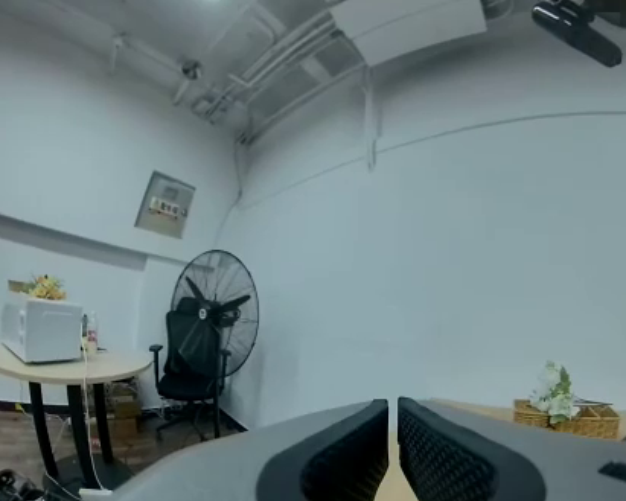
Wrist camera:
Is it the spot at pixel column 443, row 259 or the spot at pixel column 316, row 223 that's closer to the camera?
The spot at pixel column 443, row 259.
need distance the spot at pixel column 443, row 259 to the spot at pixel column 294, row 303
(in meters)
0.97 m.
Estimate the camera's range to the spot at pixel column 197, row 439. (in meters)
1.40 m.
